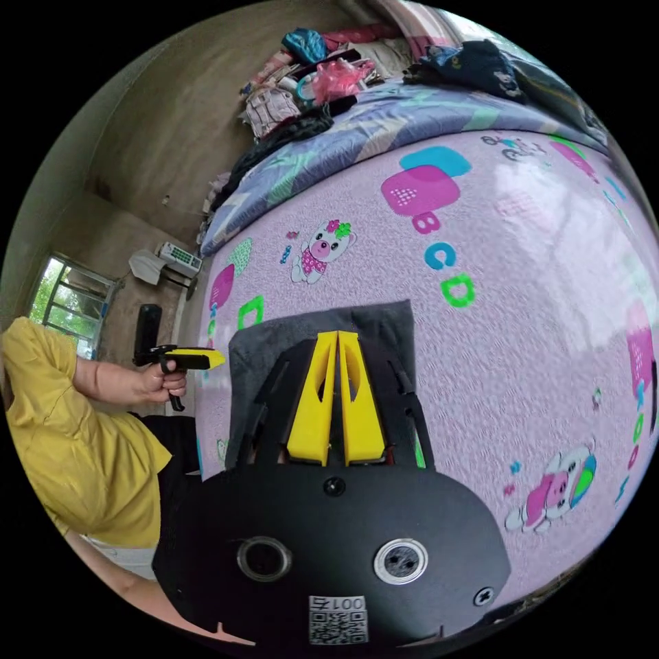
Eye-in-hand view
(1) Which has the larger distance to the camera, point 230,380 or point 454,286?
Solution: point 230,380
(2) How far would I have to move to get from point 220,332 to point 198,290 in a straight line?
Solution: roughly 2.434m
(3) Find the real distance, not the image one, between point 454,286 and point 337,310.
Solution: roughly 0.150m
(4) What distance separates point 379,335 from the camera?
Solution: roughly 0.221m
